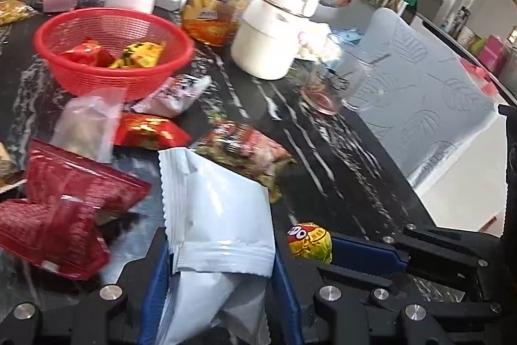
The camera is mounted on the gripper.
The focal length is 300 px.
(1) is a 3.8 inches opening between the fingers too small for the white snack packet at [217, 212]?
Solution: no
(2) In the picture, is the red packet at [137, 130] further left or further right than the white snack packet at [217, 212]?
Solution: left
(3) To get to the white snack packet at [217, 212] in this view, which way must the red basket at [116, 28] slide, left or right?
Solution: right
(4) The white snack packet at [217, 212] is fixed in place. Closer to the camera or farther from it: which way does the red packet at [137, 130] have to go to reach it?
Solution: closer
(5) The white snack packet at [217, 212] is staying where it is; to get the red basket at [116, 28] there, must it go farther from the camera or closer to it?
Solution: closer
